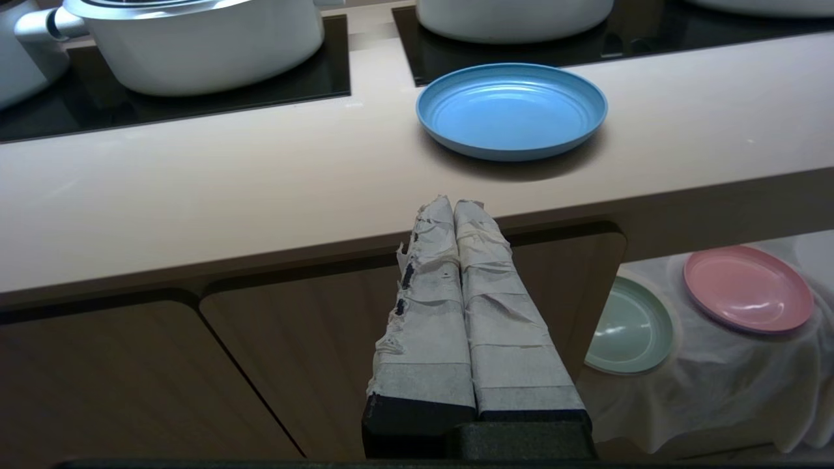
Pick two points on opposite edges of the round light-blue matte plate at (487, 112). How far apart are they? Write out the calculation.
Physical size ~ 19.2 cm
Edge pixels: (417, 112), (606, 112)
Size in pixels = 606 - 417 = 189 px
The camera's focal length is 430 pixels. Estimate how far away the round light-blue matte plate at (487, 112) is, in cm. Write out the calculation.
Depth = focal length * physical size / size in pixels = 430 * 19.2 / 189 = 43.7 cm
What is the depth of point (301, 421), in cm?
54.8
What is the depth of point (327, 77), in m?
0.597
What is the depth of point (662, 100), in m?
0.482
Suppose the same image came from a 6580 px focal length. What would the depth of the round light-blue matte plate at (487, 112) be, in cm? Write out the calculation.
Depth = focal length * physical size / size in pixels = 6580 * 19.2 / 189 = 668.4 cm
